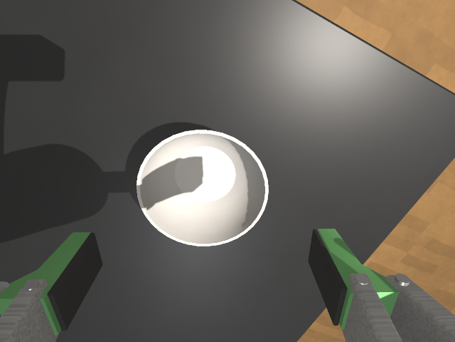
How far left or right should I steer the arm to line up with the bowl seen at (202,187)?
=> Left by 14 millimeters
Estimate the distance from the fingertips to pixel (134,210).
=> 193 millimeters
Lateral offset direction of pixel (82,1) relative to the TCP: left or right?
=> Left
Is the gripper lined up with pixel (207,65) to within 34 millimeters? Answer yes or no.
=> No
tcp to the bowl along the approach axis, how far
=> 149 millimeters
